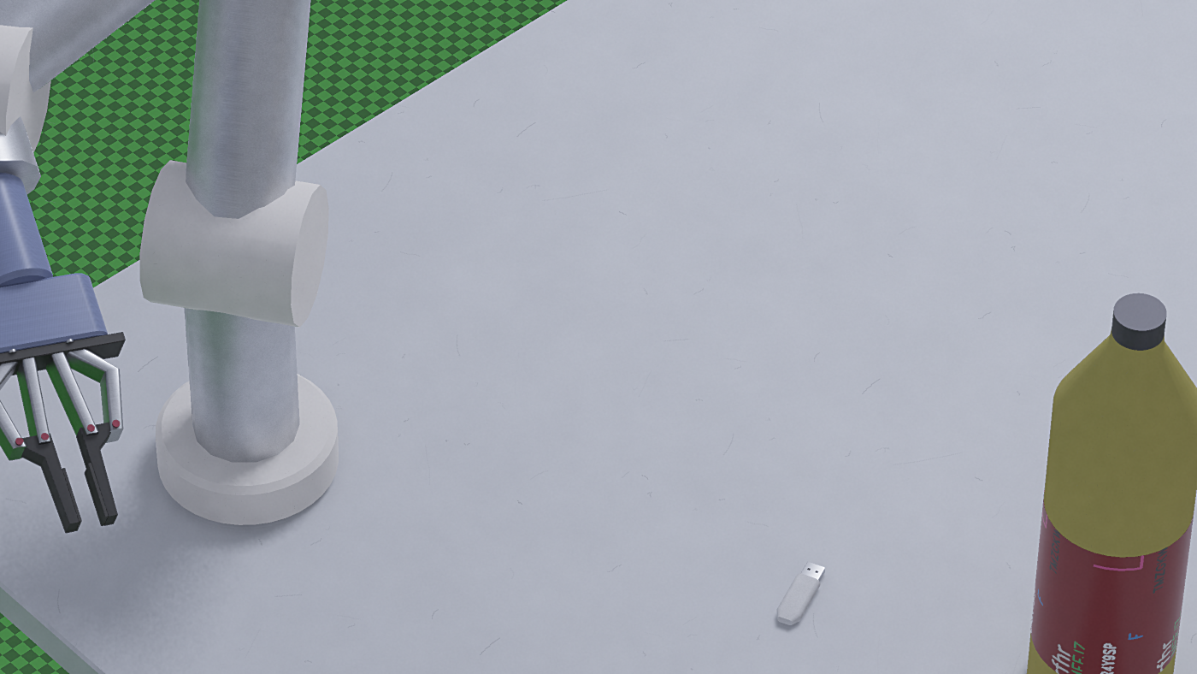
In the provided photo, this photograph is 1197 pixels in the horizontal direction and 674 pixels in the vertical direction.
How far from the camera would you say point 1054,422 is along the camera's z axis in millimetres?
2962

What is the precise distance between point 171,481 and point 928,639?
1.574 feet

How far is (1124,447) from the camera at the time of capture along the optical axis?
9.618 feet

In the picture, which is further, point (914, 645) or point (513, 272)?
point (513, 272)

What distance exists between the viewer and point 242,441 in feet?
10.470

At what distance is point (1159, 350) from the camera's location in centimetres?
291.8

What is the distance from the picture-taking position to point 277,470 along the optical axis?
10.496 feet

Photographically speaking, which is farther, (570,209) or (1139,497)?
(570,209)

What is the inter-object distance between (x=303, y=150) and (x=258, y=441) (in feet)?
5.464

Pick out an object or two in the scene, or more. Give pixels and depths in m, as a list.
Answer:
- bottle [1117, 505]: 2.959 m

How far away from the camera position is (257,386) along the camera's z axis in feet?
10.365

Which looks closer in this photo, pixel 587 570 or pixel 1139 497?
pixel 1139 497

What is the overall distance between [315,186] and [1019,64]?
0.628m

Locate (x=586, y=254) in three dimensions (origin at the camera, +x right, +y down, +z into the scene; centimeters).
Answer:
(-0.8, -5.4, 338.7)

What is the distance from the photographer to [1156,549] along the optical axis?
9.812 feet

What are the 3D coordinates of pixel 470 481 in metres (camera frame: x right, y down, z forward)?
(-0.080, 0.091, 3.242)

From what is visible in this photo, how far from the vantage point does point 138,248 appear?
4.746m

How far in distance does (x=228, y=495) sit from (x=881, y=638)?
0.412 meters
